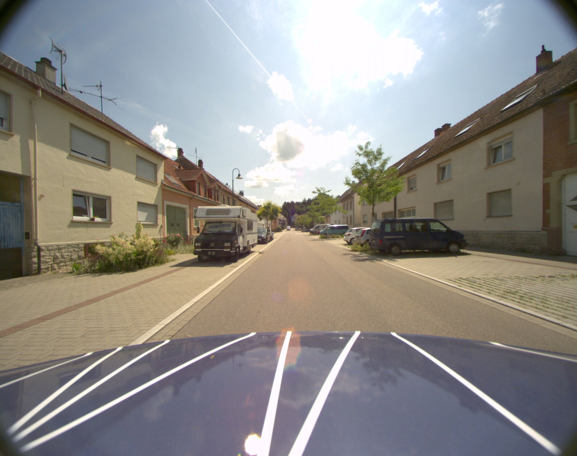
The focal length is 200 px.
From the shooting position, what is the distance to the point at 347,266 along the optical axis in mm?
8399

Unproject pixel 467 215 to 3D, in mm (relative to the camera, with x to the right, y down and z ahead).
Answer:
(12094, -992, 13803)

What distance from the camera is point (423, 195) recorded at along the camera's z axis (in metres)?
18.2

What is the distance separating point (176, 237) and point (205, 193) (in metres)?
9.12

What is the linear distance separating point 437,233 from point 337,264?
5.88 meters

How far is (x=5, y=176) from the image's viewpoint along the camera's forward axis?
6.67 metres

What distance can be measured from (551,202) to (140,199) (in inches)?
849

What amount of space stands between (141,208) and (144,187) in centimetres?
135

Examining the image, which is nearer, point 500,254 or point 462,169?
point 500,254

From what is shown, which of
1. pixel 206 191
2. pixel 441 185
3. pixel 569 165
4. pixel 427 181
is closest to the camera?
pixel 569 165

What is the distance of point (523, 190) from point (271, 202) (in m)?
28.1

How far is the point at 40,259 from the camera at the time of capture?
7.56 metres

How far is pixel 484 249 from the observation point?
39.5 feet

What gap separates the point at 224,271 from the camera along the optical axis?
8204 millimetres

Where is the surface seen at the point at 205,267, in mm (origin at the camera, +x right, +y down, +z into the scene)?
(-3628, 1622, 8745)

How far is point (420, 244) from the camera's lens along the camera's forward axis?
1038 cm

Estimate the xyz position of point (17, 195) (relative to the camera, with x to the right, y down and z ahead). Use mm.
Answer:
(-9619, -1244, 7175)

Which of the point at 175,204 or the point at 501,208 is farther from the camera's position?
the point at 175,204

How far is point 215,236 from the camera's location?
961cm

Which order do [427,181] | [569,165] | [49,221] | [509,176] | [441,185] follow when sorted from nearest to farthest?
1. [49,221]
2. [569,165]
3. [509,176]
4. [441,185]
5. [427,181]

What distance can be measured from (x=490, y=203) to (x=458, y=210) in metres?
2.22

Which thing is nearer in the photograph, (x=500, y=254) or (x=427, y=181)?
(x=500, y=254)

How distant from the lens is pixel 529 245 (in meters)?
10.2
